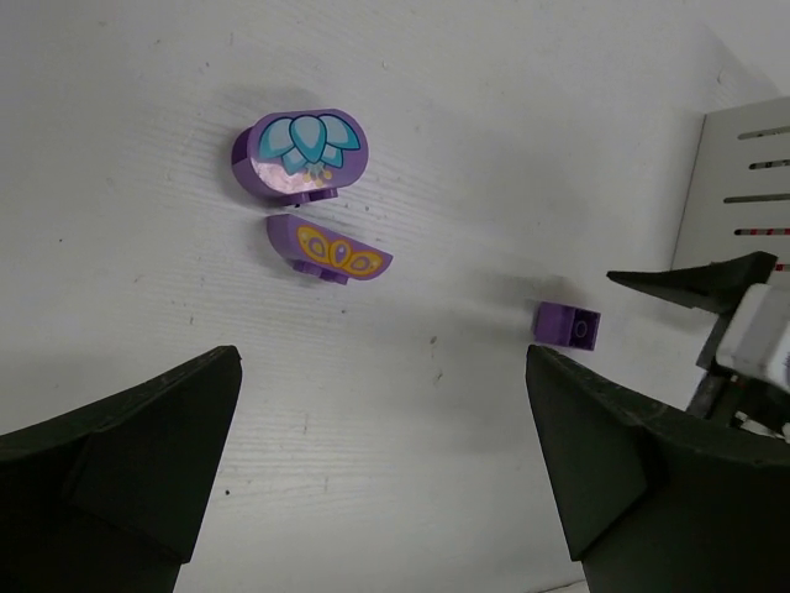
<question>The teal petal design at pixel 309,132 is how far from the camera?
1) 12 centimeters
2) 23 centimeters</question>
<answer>2</answer>
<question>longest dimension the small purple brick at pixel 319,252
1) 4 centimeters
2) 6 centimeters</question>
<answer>2</answer>
